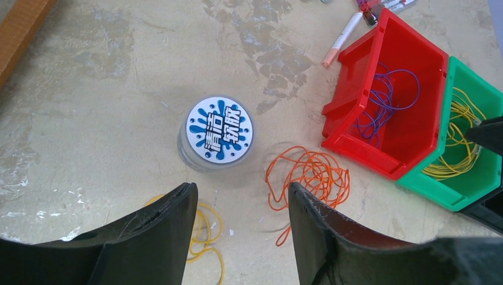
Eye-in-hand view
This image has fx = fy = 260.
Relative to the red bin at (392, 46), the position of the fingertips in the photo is lower.
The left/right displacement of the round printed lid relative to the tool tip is 1 in to the left.
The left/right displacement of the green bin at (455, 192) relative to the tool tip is 11 in to the right.
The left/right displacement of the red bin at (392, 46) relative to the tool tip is 8 in to the right.
